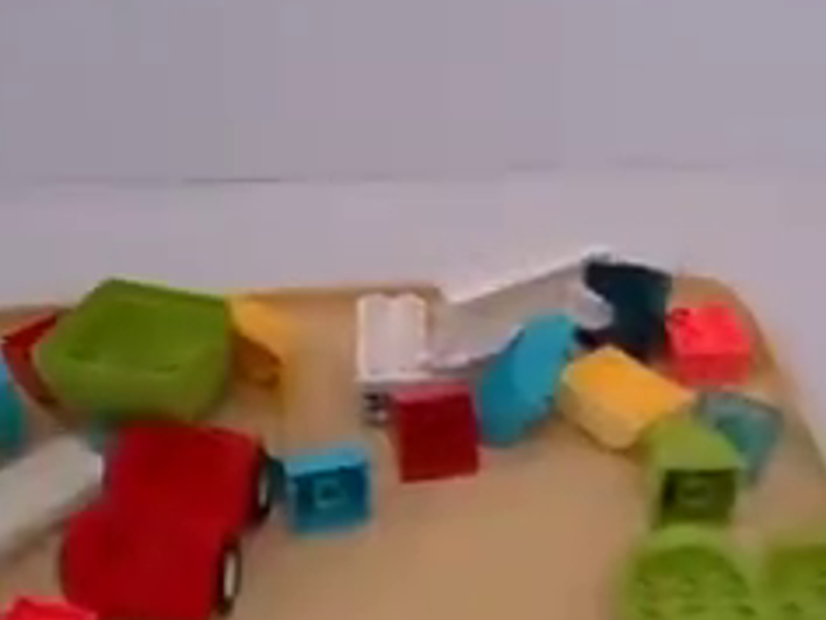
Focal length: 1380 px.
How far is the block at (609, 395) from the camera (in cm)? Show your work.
Actual size ≈ 4.5 cm
Endpoints: (565, 369), (655, 423)
Size in pixels = √((655 - 565)² + (423 - 369)²) = 105 px
Distance = focal length · actual size / size in pixels = 1380 · 4.5 / 105 = 59.1 cm
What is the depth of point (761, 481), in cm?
55.3
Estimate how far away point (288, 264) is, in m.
0.696
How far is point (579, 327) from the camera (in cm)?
60.8
